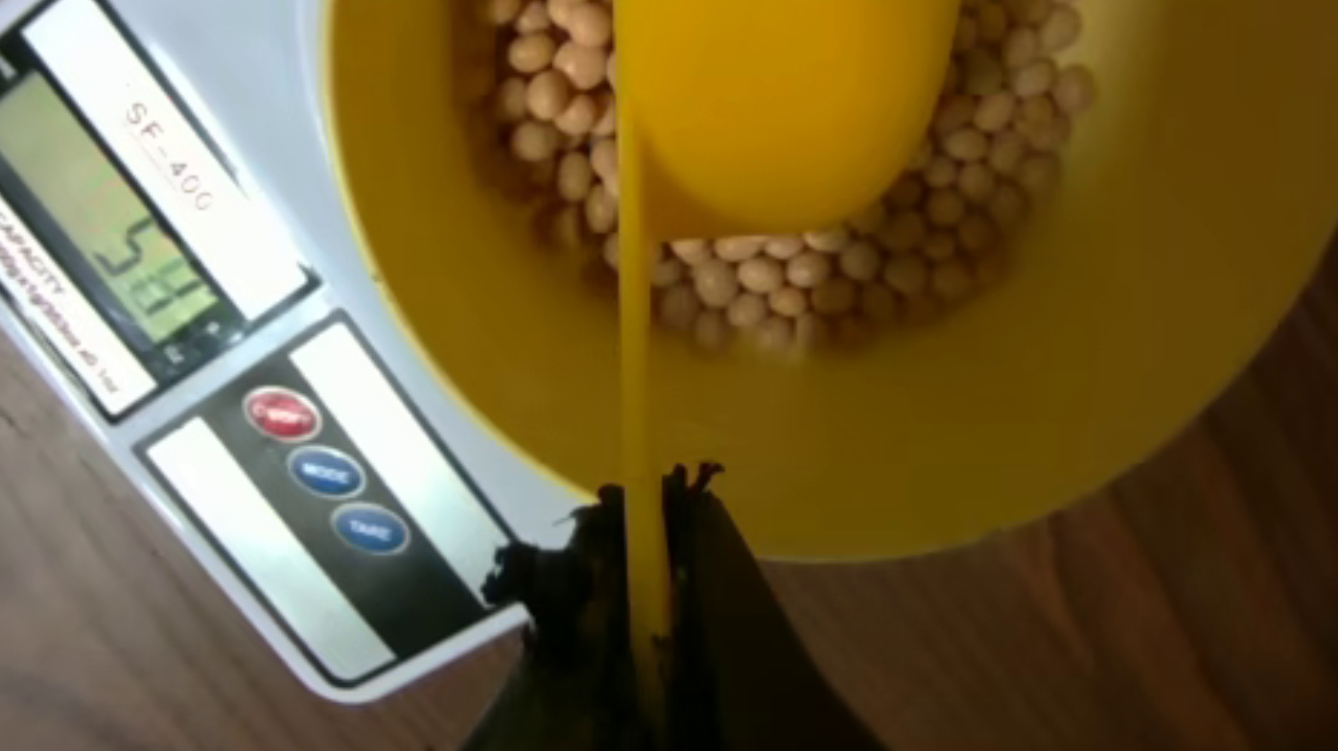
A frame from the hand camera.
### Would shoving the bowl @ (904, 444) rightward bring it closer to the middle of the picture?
no

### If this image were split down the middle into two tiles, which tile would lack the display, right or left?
right

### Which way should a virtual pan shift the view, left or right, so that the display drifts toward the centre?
left

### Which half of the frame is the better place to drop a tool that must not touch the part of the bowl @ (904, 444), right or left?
left

